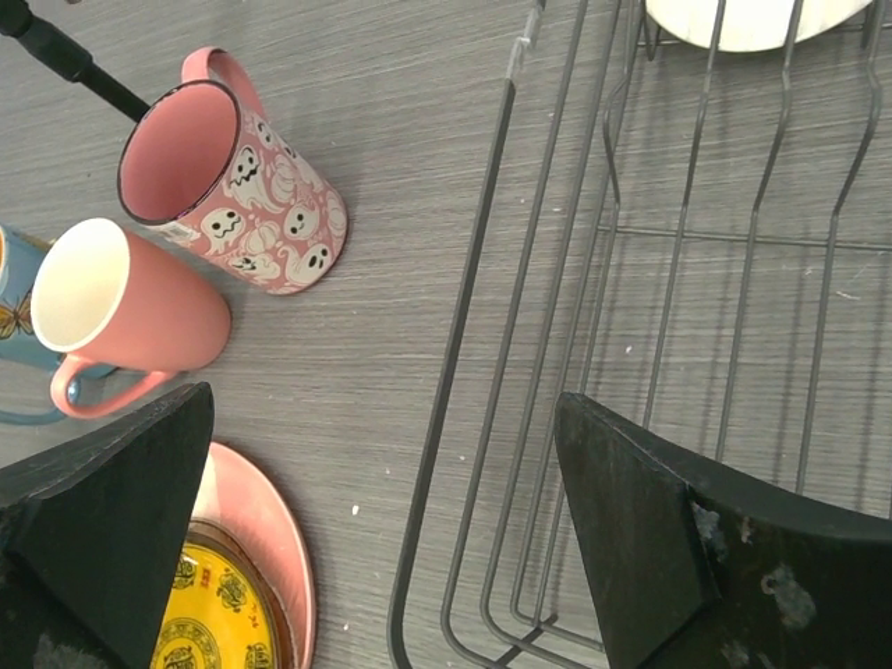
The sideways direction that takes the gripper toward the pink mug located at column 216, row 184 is left.
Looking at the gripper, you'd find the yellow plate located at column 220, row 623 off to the left in this shot.
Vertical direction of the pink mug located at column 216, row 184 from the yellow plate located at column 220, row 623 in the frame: up
